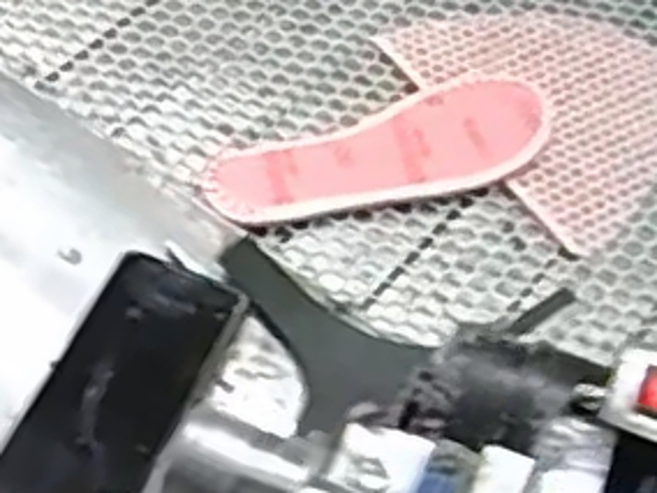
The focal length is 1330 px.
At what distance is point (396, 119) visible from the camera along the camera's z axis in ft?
2.806

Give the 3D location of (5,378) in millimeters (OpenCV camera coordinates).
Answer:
(-168, 69, 685)

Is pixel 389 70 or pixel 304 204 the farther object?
pixel 389 70

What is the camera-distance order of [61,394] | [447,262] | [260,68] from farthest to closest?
1. [260,68]
2. [447,262]
3. [61,394]

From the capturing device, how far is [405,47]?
0.904m

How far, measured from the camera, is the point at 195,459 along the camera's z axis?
402mm

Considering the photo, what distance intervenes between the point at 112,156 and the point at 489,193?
0.231 metres

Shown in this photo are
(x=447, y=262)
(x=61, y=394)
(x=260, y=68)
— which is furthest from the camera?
(x=260, y=68)

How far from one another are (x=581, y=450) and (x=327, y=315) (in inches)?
9.43

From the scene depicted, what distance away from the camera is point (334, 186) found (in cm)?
81.3

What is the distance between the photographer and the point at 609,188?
839mm

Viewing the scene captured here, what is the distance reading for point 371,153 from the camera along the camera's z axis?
0.830 m

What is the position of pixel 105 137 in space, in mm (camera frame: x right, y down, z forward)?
(-136, -66, 806)

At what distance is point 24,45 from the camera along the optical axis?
864mm

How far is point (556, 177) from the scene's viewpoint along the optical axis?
0.841 meters

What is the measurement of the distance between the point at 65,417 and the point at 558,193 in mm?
342

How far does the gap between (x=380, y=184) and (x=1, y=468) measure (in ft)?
0.973

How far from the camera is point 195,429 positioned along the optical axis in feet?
1.329

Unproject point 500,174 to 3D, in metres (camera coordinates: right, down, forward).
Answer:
(0.106, -0.044, 0.832)

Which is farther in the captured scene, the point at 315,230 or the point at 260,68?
the point at 260,68

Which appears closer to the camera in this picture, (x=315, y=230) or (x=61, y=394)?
(x=61, y=394)

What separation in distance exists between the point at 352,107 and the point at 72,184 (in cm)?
20.3

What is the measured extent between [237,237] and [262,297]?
0.173 ft
